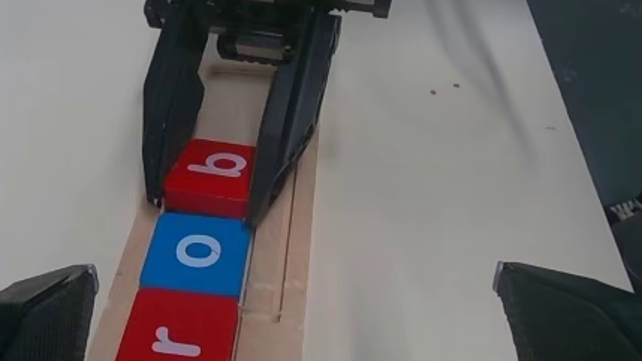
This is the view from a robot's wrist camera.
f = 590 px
the blue block width across - 3.0 cm
the blue block distance to camera - 18.6 cm
